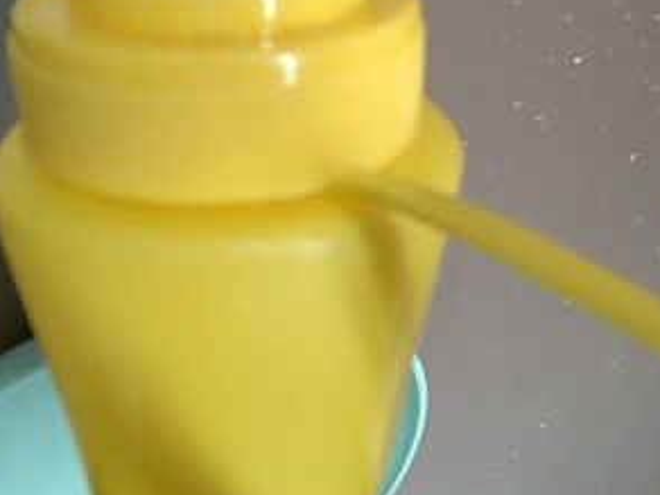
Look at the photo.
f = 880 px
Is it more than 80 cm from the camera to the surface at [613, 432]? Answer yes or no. No
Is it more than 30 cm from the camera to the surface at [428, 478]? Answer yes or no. Yes
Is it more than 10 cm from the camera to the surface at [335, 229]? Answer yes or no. No
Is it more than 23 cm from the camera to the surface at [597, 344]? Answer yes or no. Yes
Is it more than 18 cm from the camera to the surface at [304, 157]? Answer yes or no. No
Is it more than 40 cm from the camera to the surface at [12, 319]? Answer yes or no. No
